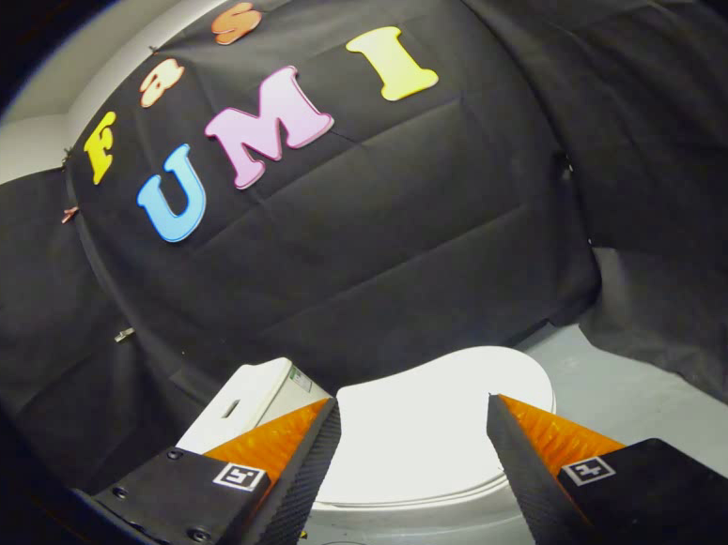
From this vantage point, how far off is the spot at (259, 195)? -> about 0.86 m
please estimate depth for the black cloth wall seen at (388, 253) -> about 0.86 m
